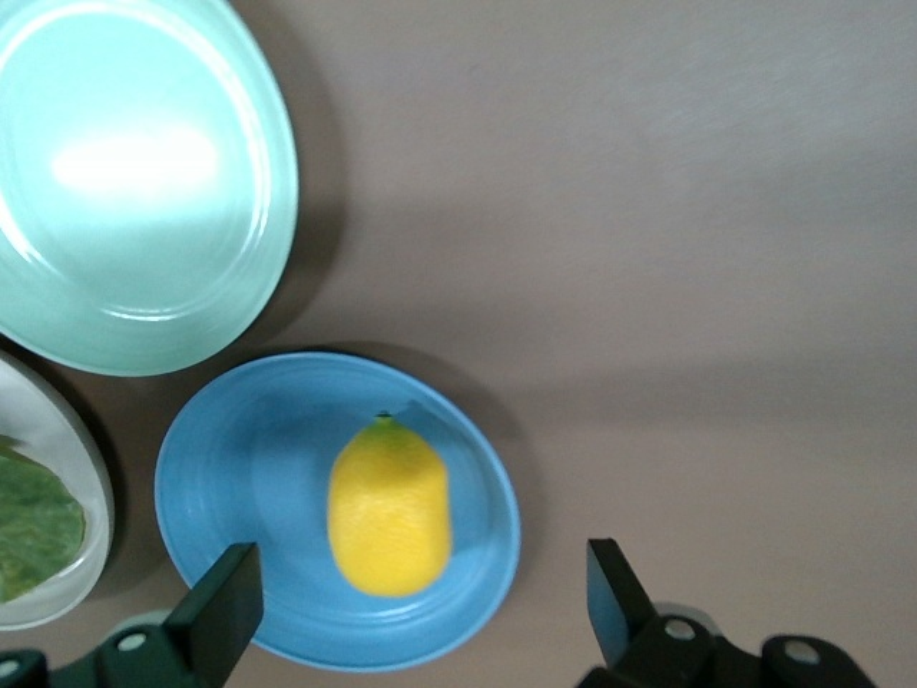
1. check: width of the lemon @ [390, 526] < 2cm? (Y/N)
N
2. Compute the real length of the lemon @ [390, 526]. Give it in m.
0.086m or so.
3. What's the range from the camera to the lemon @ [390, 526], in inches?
The depth is 9.9in.
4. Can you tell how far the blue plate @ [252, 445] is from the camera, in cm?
30.4cm, roughly.
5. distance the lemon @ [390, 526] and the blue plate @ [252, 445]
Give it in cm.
Just about 10.1cm.
